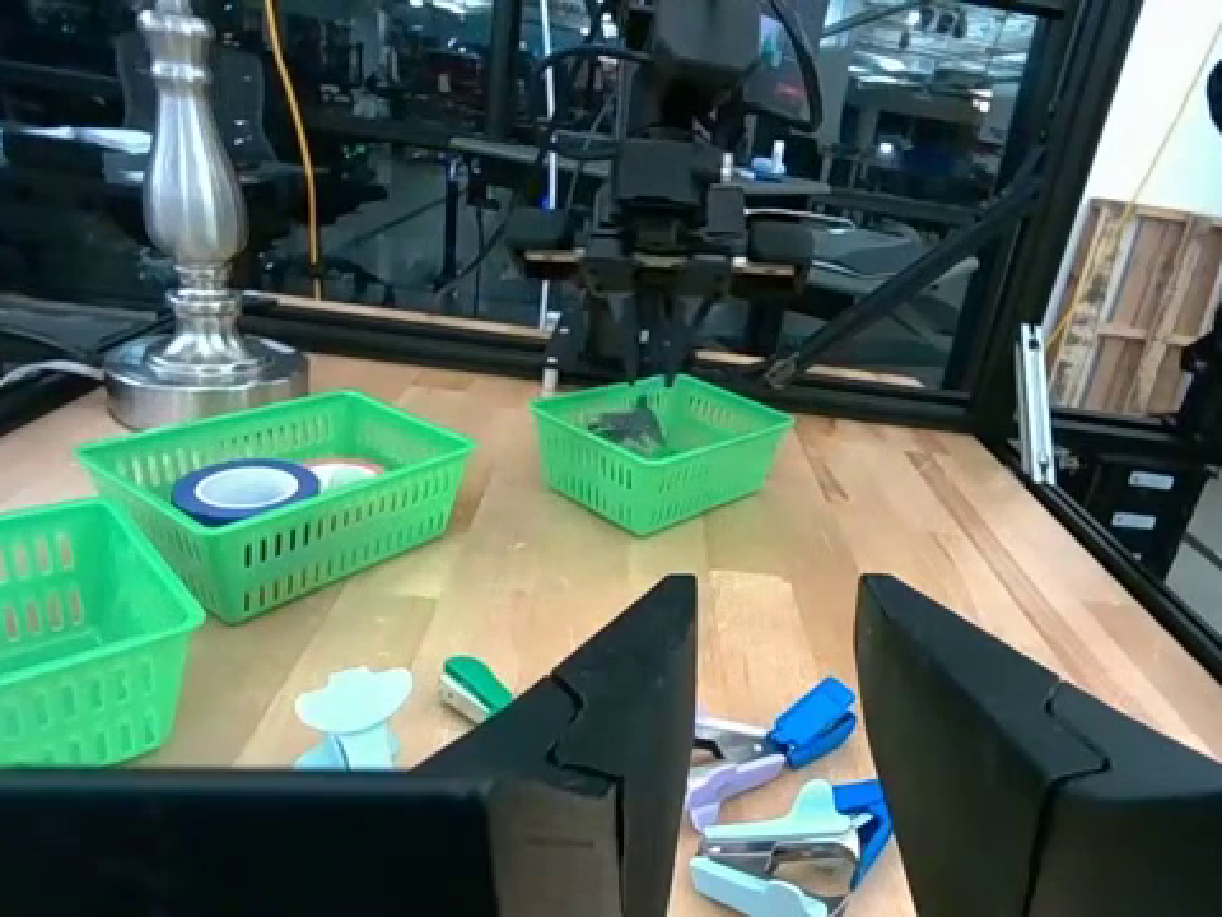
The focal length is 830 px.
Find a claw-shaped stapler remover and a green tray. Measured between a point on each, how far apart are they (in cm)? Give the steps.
Claw-shaped stapler remover: pixel (833, 831), depth ≈ 28.7 cm
Green tray: pixel (250, 564), depth ≈ 36.7 cm
Gap in the image plane ≈ 26.2 cm
Depth gap = 36.7 − 28.7 = 8.0 cm
Straight-line distance = √(gap in the image plane² + depth gap²) = √(26.2² + 8.0²) = 27.4 cm
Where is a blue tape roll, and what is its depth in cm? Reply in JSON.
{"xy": [227, 492], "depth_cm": 39.7}
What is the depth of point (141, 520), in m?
0.371
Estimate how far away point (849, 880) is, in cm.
28.2
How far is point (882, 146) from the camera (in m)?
3.439
